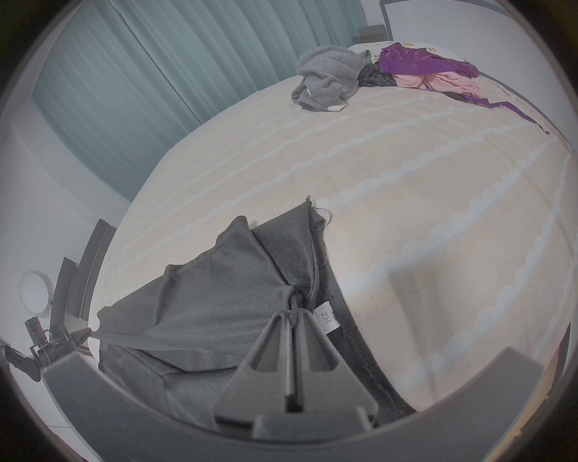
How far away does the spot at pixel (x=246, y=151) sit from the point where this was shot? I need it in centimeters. 28.1cm or so.
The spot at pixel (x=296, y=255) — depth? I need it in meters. 0.117m, roughly.
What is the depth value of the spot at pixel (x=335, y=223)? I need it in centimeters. Close to 13.6cm.
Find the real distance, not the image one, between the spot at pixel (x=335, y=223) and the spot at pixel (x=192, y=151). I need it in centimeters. Estimated: 64.6cm.
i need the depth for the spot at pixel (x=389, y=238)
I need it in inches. Its depth is about 4.4in.
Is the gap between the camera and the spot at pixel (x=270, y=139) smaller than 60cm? yes
